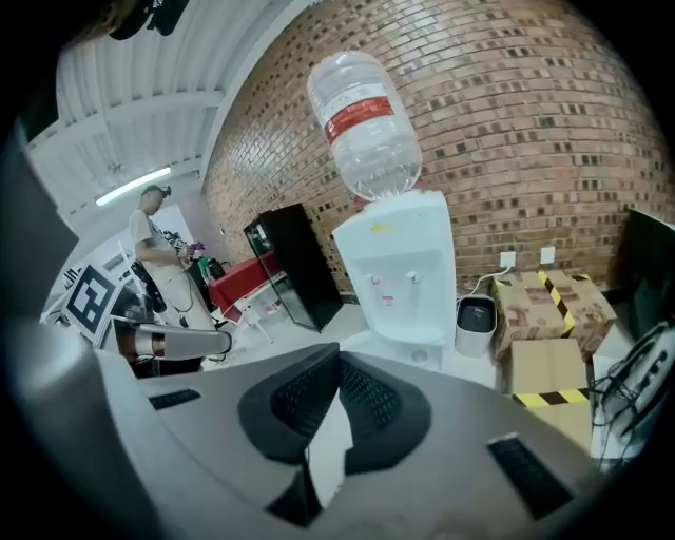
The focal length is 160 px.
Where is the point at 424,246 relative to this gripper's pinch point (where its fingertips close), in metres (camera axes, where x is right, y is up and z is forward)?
(0.194, 0.101, 0.214)

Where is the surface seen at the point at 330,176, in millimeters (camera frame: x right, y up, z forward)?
(-55, 601, 959)

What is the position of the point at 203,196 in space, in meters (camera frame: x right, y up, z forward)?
(-2.848, 1.495, 2.554)

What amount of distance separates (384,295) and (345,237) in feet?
0.728

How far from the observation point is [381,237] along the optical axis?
363mm

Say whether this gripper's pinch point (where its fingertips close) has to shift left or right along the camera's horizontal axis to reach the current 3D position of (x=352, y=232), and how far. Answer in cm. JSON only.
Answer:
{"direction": "right", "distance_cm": 4.2}

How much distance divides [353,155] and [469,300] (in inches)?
36.13

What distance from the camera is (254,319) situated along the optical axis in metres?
1.271

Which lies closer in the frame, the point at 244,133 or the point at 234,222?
the point at 244,133

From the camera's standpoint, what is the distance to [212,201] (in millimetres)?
2321

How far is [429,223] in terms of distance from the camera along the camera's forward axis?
0.961 feet

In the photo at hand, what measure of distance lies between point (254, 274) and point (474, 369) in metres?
1.621

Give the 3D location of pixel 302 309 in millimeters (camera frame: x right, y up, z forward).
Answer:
(-293, -330, 1219)

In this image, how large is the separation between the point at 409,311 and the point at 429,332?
0.311 feet

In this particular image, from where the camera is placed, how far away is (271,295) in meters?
1.512

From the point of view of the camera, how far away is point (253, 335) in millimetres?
1564

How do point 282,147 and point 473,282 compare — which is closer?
point 473,282

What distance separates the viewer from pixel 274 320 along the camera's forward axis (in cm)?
165.2

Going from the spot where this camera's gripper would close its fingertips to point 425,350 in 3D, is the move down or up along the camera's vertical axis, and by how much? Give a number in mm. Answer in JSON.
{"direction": "down", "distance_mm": 285}

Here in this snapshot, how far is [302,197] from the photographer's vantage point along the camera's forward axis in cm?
118.2

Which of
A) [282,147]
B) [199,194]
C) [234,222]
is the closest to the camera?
[282,147]

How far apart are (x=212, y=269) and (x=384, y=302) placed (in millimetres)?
1635

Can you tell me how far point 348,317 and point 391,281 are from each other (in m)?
0.984

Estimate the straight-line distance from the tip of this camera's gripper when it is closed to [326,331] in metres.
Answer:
1.252

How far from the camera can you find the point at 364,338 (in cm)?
59.8

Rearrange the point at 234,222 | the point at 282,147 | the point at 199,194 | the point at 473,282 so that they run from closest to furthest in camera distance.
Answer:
the point at 473,282 < the point at 282,147 < the point at 234,222 < the point at 199,194

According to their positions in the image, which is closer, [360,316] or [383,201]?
[383,201]
